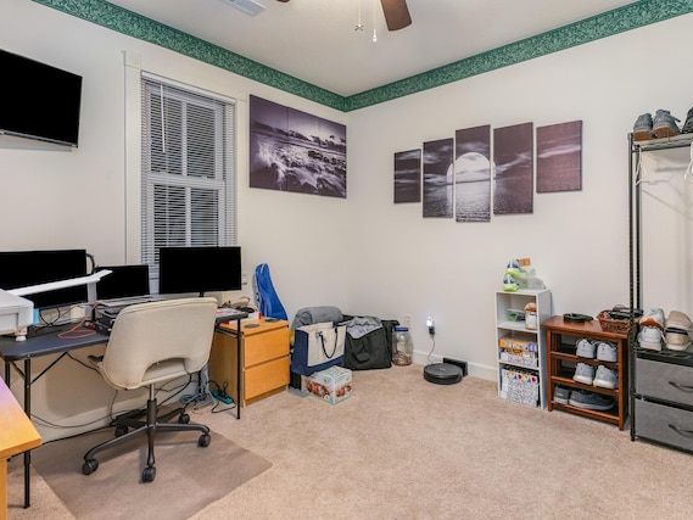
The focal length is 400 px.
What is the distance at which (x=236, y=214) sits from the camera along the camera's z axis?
3451 mm

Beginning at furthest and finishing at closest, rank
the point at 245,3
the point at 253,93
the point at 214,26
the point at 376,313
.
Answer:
the point at 376,313 → the point at 253,93 → the point at 214,26 → the point at 245,3

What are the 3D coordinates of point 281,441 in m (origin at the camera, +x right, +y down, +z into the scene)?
(-0.39, 1.11, 2.47)

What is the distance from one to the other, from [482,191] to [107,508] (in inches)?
129

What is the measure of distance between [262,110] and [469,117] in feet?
6.04

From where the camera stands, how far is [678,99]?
2.55m

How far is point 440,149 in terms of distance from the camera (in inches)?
146

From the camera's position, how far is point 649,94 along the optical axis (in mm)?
2650

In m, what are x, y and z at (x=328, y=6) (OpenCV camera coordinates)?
(-0.12, -1.70, 2.69)

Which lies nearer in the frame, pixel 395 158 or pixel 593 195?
pixel 593 195

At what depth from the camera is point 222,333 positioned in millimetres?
3086

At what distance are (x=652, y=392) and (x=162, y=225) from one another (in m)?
3.43

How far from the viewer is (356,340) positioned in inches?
146

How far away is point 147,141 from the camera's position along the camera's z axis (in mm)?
2960

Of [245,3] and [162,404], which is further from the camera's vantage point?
[162,404]

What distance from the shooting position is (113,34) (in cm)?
274

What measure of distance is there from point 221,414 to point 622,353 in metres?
2.71

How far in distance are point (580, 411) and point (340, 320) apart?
2197 millimetres

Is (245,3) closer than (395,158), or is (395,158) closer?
(245,3)

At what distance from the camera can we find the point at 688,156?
2.52 metres

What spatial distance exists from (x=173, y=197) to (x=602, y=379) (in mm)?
3288

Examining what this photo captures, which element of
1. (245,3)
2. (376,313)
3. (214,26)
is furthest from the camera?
(376,313)

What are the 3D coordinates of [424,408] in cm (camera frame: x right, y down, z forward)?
(57, 108, 289)
